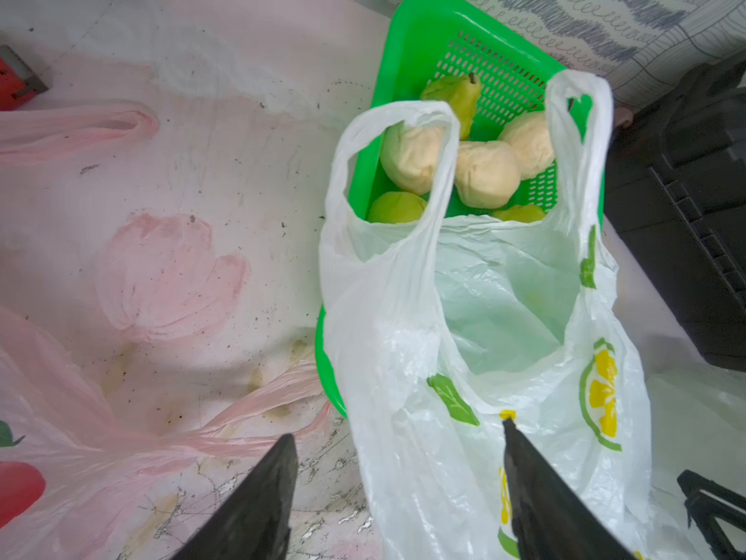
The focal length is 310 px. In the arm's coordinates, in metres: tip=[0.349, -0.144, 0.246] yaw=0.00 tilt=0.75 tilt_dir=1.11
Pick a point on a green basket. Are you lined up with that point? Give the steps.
Green basket: at (443, 39)
Going straight down, the gripper lands at: (312, 374)
Offset right in the picture ≈ 0.108 m
Offset up in the picture ≈ 0.313 m
Picture right, in the arm's axes = (cos(yaw), sin(yaw)) = (cos(0.00), sin(0.00)) = (1.000, 0.000)
Picture up, in the arm's axes = (-sin(yaw), cos(yaw)) = (0.000, 1.000)
Move = offset right × picture right + offset up × picture up = 0.108 × (1.000, 0.000) + 0.313 × (0.000, 1.000) = (0.108, 0.313) m
Target = tip + move = (0.349, -0.144) + (0.108, 0.313) = (0.457, 0.169) m
Length of the move = √(0.108² + 0.313²) = 0.331 m
Lined up (within 0.02 m)? 0.331 ≥ 0.02, so no
